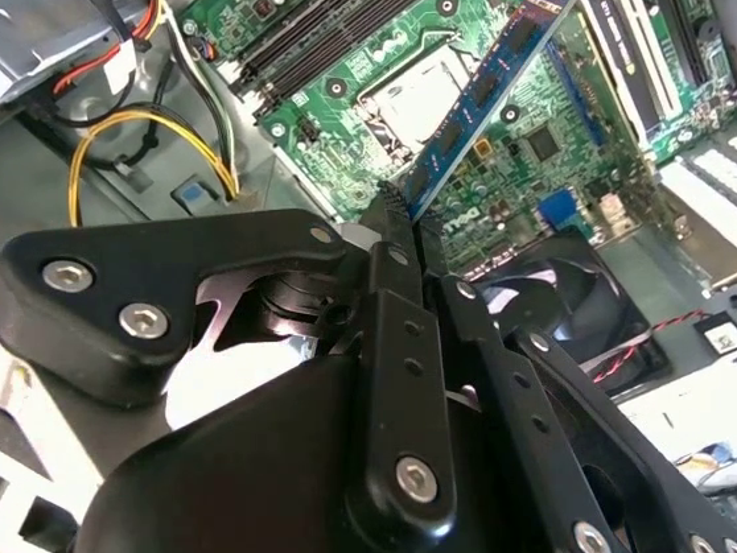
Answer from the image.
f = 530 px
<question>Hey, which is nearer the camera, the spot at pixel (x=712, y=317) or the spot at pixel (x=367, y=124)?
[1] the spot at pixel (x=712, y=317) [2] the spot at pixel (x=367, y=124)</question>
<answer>1</answer>
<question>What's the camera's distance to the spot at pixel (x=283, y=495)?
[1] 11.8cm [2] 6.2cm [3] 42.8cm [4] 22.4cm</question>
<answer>2</answer>
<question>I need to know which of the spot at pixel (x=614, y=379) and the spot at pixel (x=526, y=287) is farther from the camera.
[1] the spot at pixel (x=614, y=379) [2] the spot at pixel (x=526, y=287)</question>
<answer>2</answer>
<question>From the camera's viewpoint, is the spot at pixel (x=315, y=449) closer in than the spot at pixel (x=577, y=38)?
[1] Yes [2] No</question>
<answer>1</answer>
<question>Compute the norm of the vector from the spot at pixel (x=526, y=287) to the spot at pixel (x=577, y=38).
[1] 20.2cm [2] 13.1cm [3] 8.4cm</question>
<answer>2</answer>
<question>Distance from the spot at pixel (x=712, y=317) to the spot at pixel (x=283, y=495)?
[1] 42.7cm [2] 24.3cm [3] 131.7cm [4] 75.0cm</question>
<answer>2</answer>
